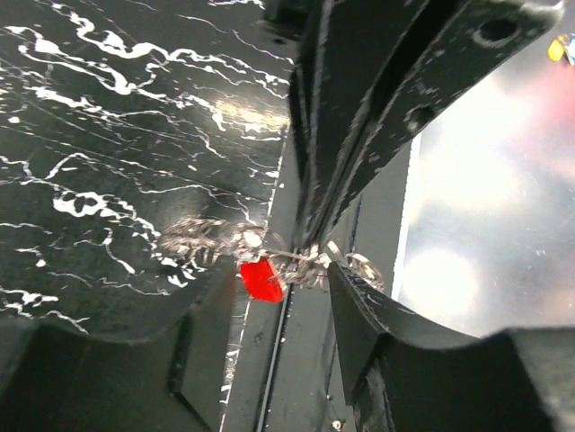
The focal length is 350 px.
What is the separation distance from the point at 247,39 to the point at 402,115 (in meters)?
0.354

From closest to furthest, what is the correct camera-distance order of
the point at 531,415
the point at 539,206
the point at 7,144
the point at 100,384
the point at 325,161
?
the point at 531,415
the point at 100,384
the point at 325,161
the point at 7,144
the point at 539,206

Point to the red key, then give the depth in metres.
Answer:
(260, 280), 0.180 metres

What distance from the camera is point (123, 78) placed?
14.02 inches

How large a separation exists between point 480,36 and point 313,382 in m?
0.359

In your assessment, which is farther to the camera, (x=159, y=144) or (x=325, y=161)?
(x=159, y=144)

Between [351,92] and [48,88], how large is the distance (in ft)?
1.160

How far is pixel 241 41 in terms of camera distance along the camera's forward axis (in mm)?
399

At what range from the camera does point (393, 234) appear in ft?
1.375

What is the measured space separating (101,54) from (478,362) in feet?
1.385

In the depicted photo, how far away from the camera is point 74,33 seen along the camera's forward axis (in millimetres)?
348

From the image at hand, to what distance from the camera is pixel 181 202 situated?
357 millimetres

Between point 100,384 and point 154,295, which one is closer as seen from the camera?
point 100,384

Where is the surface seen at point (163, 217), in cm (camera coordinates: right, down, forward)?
(-12.6, -0.2, 34.9)

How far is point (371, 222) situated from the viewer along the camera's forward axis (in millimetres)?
412

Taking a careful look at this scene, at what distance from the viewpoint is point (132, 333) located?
70 millimetres

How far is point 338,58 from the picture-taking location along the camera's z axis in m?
0.093

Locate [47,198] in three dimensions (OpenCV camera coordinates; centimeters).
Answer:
(-22.4, -1.9, 32.2)
